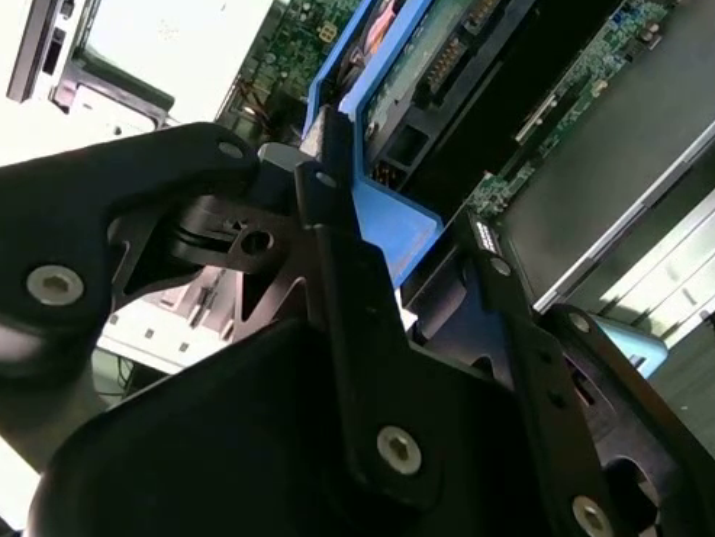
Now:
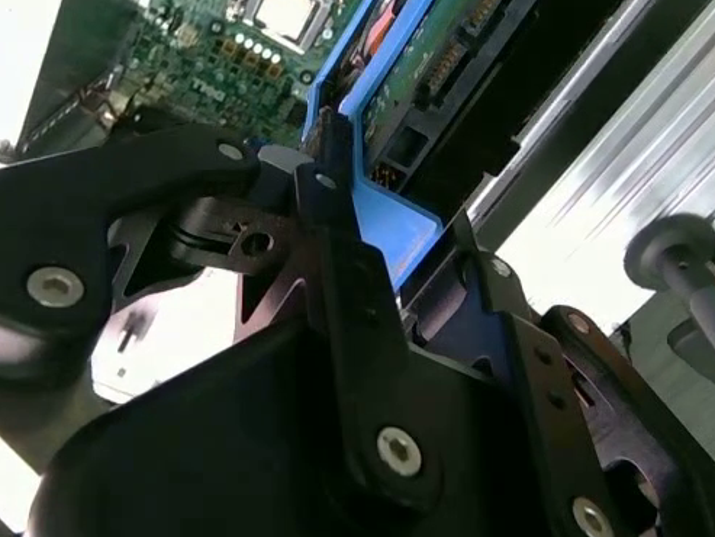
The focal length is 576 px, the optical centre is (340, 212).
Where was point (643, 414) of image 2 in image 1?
on the gripper
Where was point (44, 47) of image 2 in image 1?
[249, 43]
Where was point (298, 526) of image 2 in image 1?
on the gripper
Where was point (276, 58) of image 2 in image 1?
hidden
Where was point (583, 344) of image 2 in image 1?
on the gripper
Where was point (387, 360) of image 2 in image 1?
on the gripper
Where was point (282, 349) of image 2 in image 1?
on the gripper
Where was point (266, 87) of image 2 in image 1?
hidden
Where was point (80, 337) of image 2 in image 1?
on the gripper
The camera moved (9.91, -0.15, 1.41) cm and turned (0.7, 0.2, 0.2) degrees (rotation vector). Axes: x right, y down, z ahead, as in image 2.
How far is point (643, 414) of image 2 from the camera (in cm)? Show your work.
In image 1: it moves with the camera, so can't triangulate
Estimated depth: about 9.9 cm
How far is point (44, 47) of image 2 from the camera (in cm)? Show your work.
In image 1: (249, 43)
Lens distortion: small
Corrected for the turn = (249, 43) rotated by (-0.7, -0.2, -0.2) degrees = (247, 51)
Shift in x = 247 - 44 = 203 px
Pixels from centre = 247 - 340 = -93 px
Depth = (focal length * move right - pixels from centre * move ahead) / shift = (576 * 9.91 - (-93) * 1.41) / 203 = (5708.16 - (-131.13)) / 203 = 5839.29 / 203 = 28.8 cm
